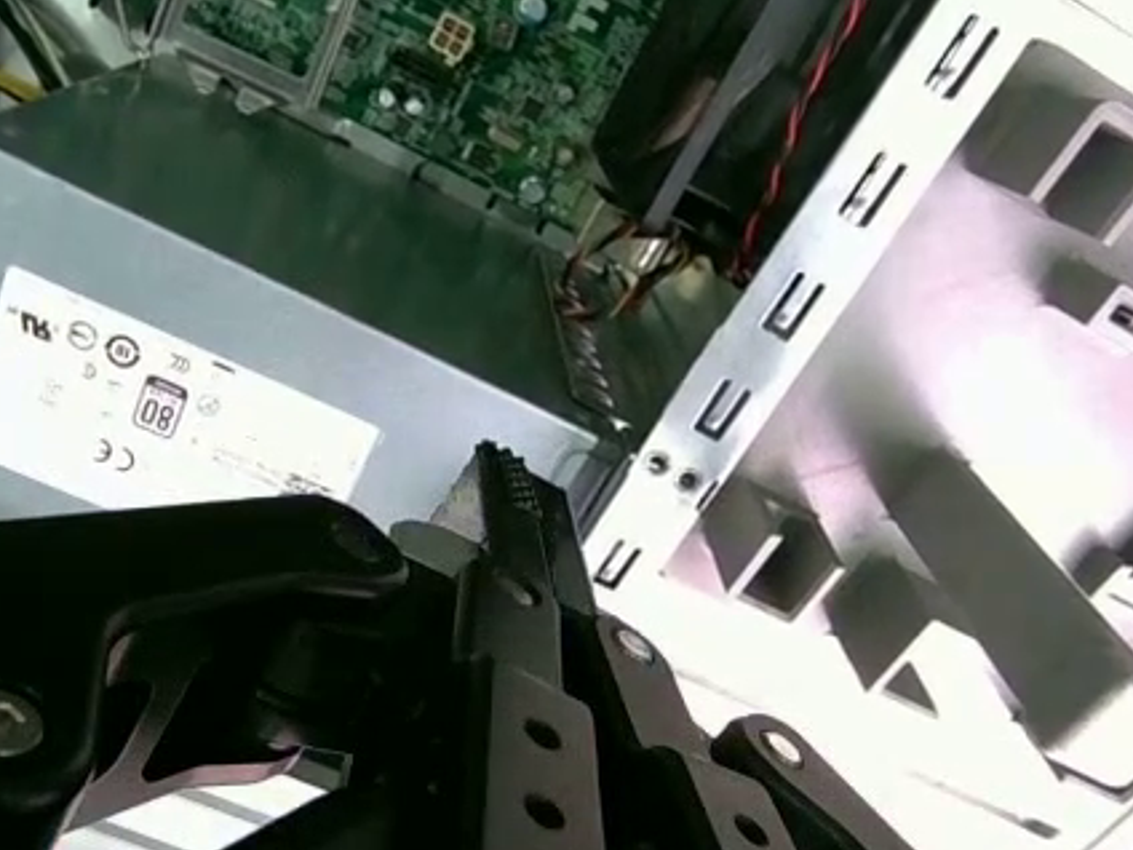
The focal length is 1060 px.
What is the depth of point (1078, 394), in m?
0.363
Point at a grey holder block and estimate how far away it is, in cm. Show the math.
Pixel: (1083, 159)
Edges: (1050, 212), (1116, 102)
Apparent span = √((1116 - 1050)² + (212 - 102)²) = 128 px
True span ≈ 3.7 cm
Depth = focal length × true span / apparent span = 1060 × 3.7 / 128 = 30.6 cm
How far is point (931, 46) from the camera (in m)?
0.161
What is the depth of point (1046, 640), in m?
0.290
